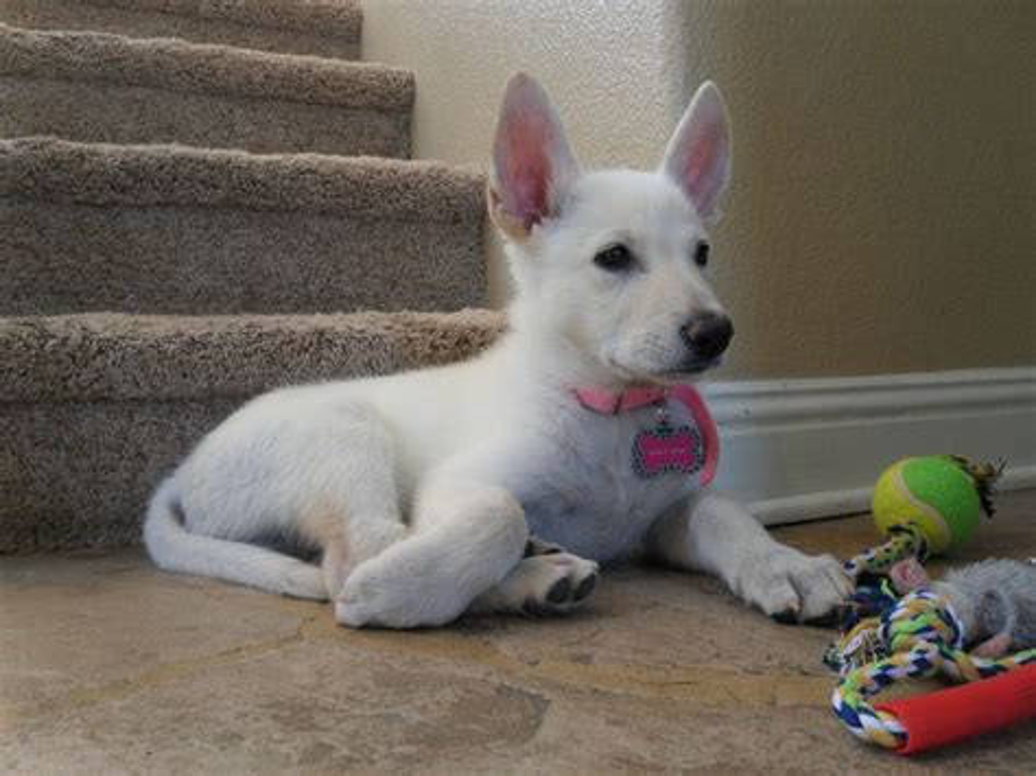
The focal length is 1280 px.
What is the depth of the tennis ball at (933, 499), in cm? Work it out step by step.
Opposite edges: (871, 504), (981, 504)
Real size ~ 6.4 cm
Size in pixels = 981 - 871 = 110 px
Distance from the camera = focal length * real size / size in pixels = 1280 * 6.4 / 110 = 74.5 cm
